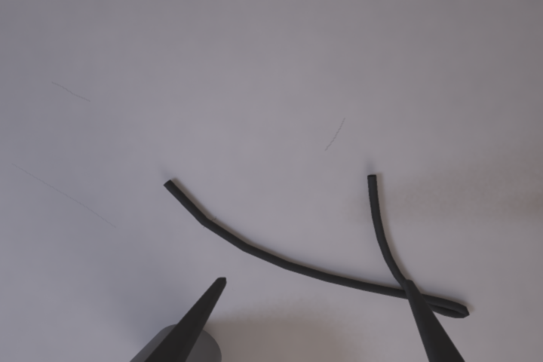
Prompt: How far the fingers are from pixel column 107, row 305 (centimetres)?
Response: 18.7 centimetres

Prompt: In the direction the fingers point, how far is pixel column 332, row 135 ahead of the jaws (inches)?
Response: 2.6 inches

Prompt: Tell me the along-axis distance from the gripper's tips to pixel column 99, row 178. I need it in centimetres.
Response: 6.8 centimetres

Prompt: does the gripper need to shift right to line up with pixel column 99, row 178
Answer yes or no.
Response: no

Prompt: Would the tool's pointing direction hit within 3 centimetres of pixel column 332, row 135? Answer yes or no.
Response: no

